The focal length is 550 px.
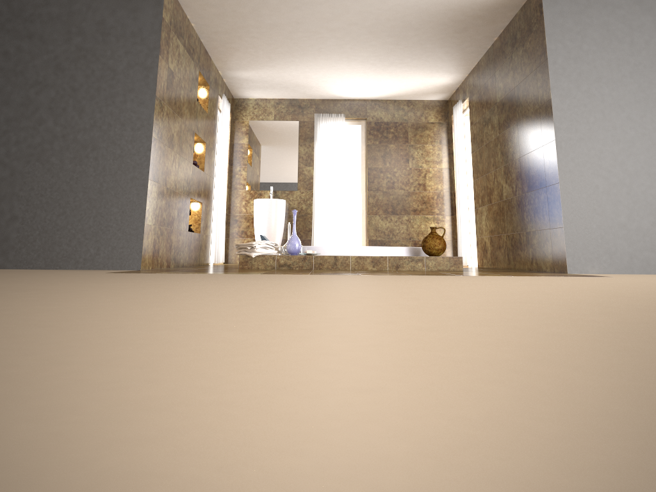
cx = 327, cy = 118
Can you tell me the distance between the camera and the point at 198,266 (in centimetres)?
608

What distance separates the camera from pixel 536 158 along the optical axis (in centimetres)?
500

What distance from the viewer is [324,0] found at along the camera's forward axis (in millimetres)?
5322

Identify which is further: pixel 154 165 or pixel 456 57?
pixel 456 57

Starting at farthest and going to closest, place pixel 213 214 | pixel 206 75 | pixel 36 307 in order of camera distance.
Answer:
pixel 213 214 → pixel 206 75 → pixel 36 307

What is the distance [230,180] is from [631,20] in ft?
18.7

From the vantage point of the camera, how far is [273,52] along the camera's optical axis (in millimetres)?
6693

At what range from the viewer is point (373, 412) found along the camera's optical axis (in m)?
0.44

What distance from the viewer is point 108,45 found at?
15.7ft

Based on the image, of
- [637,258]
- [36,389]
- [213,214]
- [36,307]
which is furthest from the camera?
[213,214]

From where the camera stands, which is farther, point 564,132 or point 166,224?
point 166,224

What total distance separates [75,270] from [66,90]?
149 centimetres

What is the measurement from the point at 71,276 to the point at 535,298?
248cm

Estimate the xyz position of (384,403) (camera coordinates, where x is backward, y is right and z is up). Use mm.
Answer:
(-463, 47, -238)

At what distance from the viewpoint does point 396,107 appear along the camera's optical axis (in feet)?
28.3

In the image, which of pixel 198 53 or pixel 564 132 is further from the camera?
pixel 198 53

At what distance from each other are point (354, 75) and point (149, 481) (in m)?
7.28

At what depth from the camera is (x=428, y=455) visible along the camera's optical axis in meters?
0.34

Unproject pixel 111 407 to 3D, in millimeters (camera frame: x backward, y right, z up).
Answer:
(-443, -173, -231)

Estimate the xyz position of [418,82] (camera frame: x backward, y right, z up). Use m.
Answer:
(-7.81, 1.28, 0.50)

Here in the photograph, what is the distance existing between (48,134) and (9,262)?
104 centimetres

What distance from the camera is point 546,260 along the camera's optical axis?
4746 millimetres

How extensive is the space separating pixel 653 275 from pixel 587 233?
54 cm
